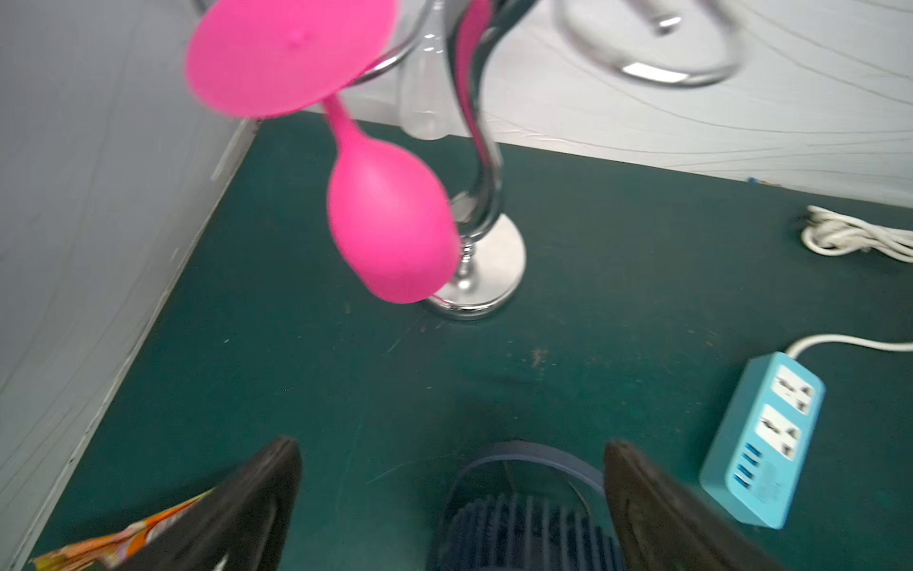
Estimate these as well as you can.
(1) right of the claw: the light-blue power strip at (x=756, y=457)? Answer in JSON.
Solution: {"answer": true}
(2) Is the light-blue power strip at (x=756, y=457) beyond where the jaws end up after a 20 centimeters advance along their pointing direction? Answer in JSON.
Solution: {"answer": false}
